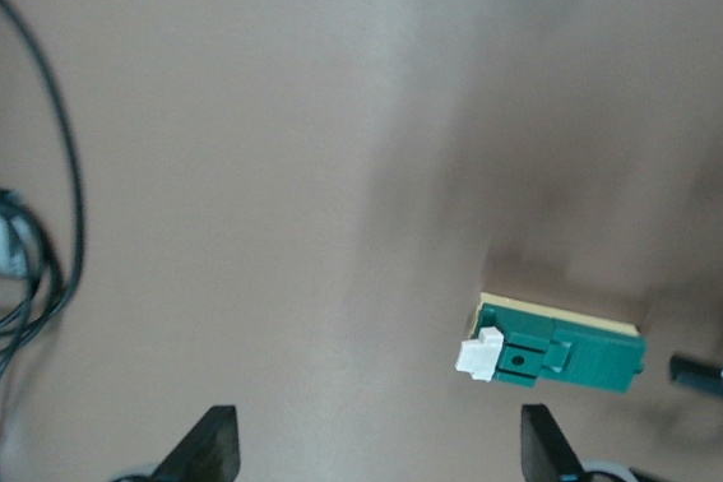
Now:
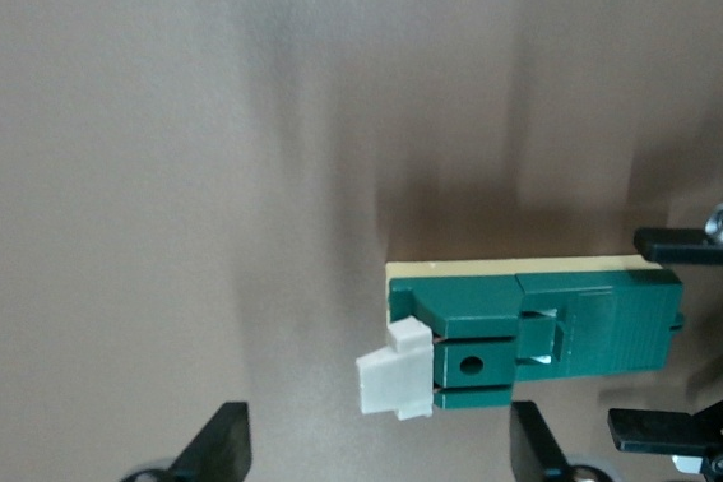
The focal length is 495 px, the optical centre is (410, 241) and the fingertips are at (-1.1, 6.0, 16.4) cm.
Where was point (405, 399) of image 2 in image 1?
[479, 369]
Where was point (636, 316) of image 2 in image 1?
[615, 359]
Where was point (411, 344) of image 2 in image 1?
[491, 341]
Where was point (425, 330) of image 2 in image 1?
[500, 336]
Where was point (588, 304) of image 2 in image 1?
[589, 344]
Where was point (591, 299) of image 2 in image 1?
[591, 342]
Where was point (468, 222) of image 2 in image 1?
[533, 281]
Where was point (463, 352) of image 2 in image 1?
[515, 352]
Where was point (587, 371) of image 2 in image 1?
[579, 382]
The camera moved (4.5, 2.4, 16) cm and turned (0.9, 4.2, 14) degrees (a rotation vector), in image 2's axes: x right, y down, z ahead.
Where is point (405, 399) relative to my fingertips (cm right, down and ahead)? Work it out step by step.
Same point in image 1: (479, 369)
Lens distortion: small
Corrected for the turn = (479, 369) rotated by (-0.9, -4.2, -14) degrees = (472, 360)
Shift in x = 472 - 405 = 67 px
Pixels from centre = 472 - 410 = 62 px
Depth = (focal length * move right - pixels from centre * move ahead) / shift = (495 * 4.5 - 62 * 16) / 67 = (2227.5 - 992) / 67 = 1235.5 / 67 = 18.4 cm
Right of the camera = (x - centre x) * depth / focal length = (405 - 410) * 18.4 / 495 = -0.2 cm
Down from the camera = (y - centre y) * depth / focal length = (399 - 241) * 18.4 / 495 = 5.9 cm
From the fingertips = (right, down, depth) - fingertips = (-0.2, 5.9, 18.4) - (-1.1, 6.0, 16.4) = (0.9, -0.1, 2.0) cm
Between the fingers? no
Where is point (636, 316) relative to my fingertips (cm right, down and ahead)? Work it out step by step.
Same point in image 1: (615, 359)
Lens distortion: small
Corrected for the turn = (615, 359) rotated by (-0.9, -4.2, -14) degrees = (597, 316)
Shift in x = 597 - 636 = -39 px
Pixels from centre = 597 - 410 = 187 px
Depth = (focal length * move right - pixels from centre * move ahead) / shift = (495 * 4.5 - 187 * 16) / (-39) = (2227.5 - 2992) / (-39) = -764.5 / (-39) = 19.6 cm
Right of the camera = (x - centre x) * depth / focal length = (636 - 410) * 19.6 / 495 = 8.9 cm
Down from the camera = (y - centre y) * depth / focal length = (316 - 241) * 19.6 / 495 = 3.0 cm
From the fingertips = (right, down, depth) - fingertips = (8.9, 3.0, 19.6) - (-1.1, 6.0, 16.4) = (10.0, -3.0, 3.2) cm
Between the fingers? no
